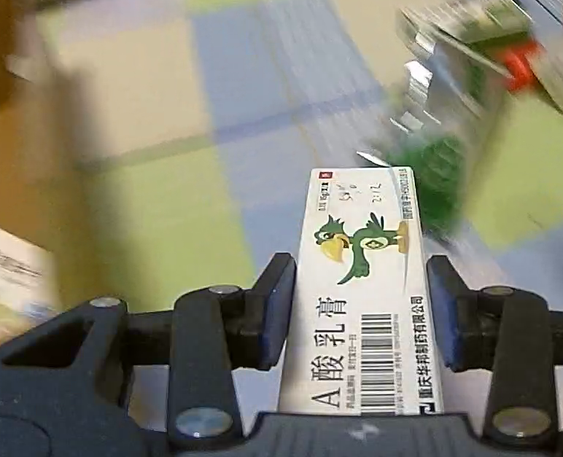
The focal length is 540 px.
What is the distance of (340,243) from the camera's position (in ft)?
0.537

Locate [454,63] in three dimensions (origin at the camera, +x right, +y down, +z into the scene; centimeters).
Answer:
(13.2, -12.5, 38.8)

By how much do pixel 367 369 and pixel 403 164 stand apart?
9.05 inches

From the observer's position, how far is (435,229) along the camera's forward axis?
341mm

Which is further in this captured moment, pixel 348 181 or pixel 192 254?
pixel 192 254

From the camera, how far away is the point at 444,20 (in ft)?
1.439

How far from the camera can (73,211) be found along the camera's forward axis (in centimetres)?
31.3

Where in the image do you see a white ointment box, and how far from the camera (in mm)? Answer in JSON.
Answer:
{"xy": [367, 290], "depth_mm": 147}

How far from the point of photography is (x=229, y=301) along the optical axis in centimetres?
11.2

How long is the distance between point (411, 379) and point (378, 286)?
0.105 ft

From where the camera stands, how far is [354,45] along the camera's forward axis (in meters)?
0.472

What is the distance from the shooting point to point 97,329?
0.300ft

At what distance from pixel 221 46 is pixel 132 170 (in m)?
0.160

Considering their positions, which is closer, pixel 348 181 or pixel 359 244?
pixel 359 244

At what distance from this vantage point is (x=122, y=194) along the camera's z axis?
39.0 cm

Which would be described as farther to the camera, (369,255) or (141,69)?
(141,69)

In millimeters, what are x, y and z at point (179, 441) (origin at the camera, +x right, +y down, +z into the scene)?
(-13, 27, 65)

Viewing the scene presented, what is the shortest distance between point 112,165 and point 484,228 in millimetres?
278
